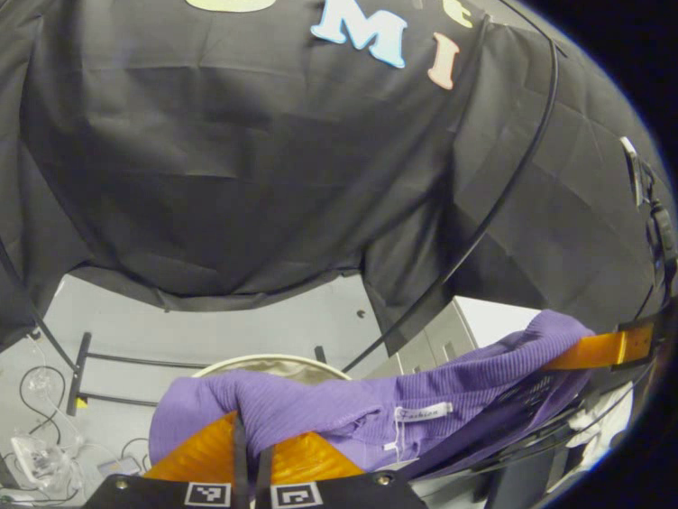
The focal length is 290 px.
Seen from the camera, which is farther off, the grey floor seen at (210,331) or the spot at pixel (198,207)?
grey floor seen at (210,331)
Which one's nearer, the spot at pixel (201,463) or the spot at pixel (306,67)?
spot at pixel (201,463)
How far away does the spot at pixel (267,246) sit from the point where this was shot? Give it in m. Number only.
0.991
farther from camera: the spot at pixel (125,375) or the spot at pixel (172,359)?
spot at pixel (172,359)
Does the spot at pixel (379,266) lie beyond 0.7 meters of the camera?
yes
